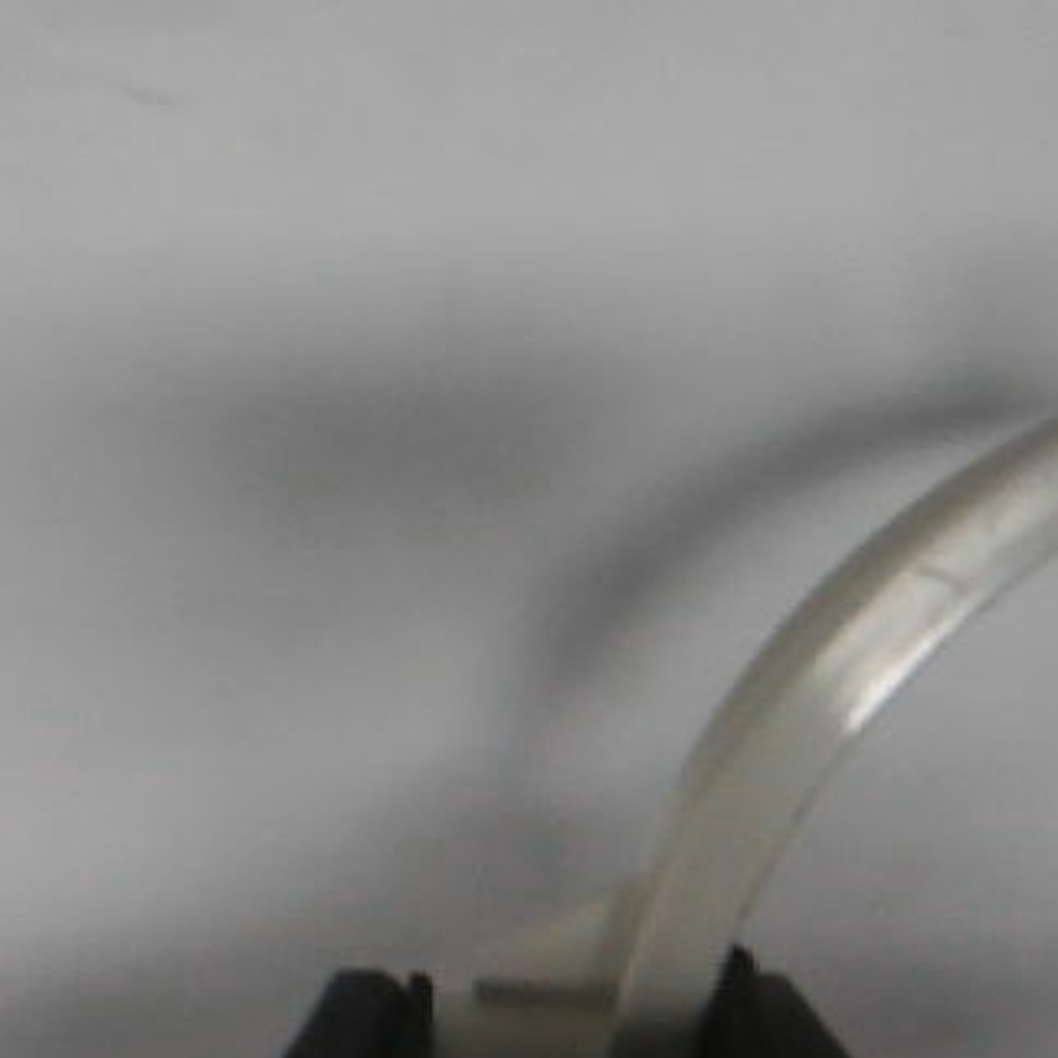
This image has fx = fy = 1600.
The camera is 7 inches above the table.
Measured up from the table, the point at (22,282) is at 0 inches.
